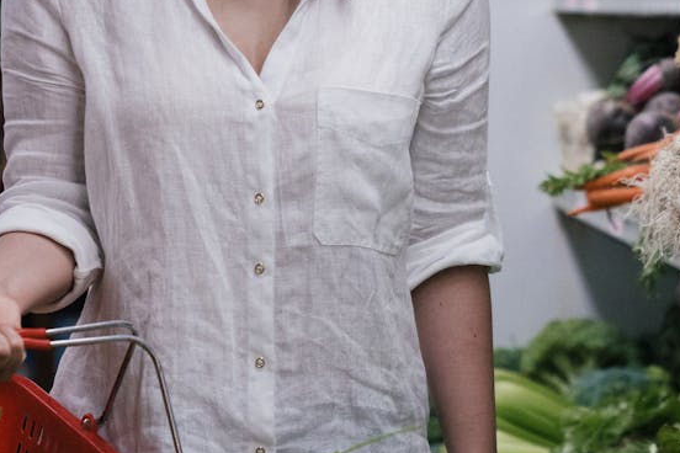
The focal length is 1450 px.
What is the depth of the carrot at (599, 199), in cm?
355.1
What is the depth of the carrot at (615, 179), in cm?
349.6
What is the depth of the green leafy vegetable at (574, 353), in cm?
430.9
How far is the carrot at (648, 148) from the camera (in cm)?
346.9
